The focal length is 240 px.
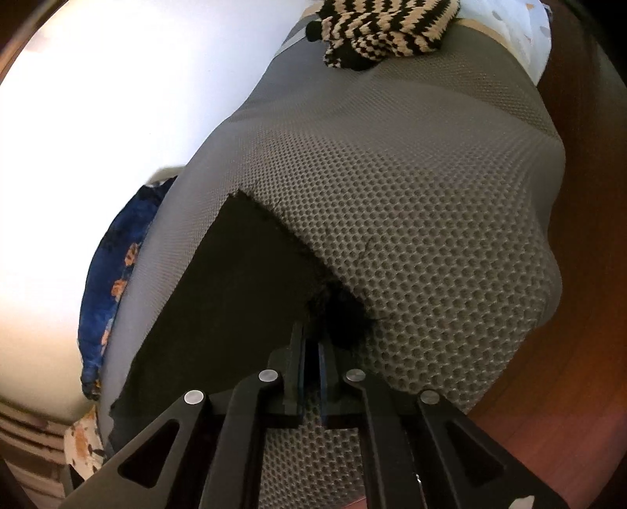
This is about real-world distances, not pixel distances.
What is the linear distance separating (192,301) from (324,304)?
149 millimetres

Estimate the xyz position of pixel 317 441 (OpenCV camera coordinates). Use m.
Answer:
(0.004, 0.098, 0.107)

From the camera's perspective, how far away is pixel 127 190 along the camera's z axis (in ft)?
1.444

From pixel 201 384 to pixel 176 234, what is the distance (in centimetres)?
24.8

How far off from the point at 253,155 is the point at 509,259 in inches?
10.79

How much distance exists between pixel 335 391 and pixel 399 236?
0.293 ft

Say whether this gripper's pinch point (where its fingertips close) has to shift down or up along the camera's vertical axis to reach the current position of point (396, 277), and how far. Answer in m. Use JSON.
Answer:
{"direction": "up", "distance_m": 0.030}

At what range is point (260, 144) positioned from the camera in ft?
0.867

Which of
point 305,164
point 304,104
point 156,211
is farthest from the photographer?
point 156,211

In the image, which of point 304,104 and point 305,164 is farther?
point 304,104

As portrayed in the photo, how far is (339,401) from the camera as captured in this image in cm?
7.0

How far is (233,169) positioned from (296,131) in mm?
97

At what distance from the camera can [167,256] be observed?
322 mm

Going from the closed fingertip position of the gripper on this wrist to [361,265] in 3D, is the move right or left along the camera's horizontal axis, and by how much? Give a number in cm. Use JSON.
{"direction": "right", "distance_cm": 2.7}

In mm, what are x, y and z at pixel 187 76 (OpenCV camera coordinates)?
(-289, -438, 376)

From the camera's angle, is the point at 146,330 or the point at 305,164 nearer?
the point at 305,164

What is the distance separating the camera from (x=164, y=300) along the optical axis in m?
0.278

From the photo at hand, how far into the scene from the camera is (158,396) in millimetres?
193

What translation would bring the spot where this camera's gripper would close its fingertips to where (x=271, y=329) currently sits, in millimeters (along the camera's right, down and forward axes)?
(-26, 4, 19)

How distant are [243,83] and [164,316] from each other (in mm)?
554

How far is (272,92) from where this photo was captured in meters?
0.365

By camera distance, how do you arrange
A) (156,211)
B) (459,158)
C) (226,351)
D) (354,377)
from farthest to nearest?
(156,211), (226,351), (459,158), (354,377)

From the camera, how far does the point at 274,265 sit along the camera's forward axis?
163 mm

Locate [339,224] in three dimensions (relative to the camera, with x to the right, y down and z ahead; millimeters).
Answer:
(18, -26, 153)

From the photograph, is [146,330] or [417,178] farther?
[146,330]

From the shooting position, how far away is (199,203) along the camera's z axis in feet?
1.022

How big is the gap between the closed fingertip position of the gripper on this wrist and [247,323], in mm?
56
